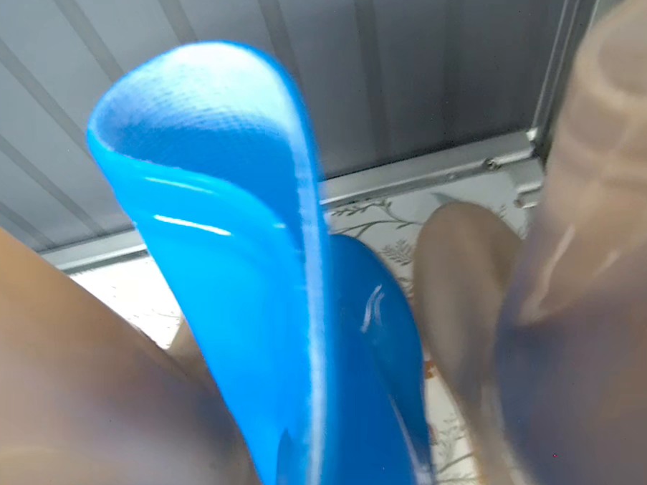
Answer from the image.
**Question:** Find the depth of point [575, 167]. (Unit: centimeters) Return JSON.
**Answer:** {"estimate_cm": 9.3}

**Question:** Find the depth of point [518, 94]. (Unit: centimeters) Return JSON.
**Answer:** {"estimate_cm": 39.6}

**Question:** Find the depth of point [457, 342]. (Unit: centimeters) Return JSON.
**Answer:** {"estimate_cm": 29.1}

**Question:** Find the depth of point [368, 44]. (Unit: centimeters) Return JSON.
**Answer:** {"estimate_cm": 33.6}

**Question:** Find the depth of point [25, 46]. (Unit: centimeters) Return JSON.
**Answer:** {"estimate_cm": 30.0}

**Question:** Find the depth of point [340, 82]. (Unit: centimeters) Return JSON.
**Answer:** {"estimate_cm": 35.8}

